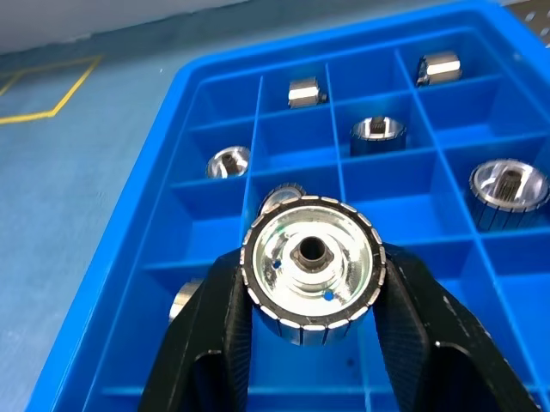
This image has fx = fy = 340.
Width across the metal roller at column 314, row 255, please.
Close to 1.5 inches.
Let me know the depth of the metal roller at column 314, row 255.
Its depth is about 3.7 inches.
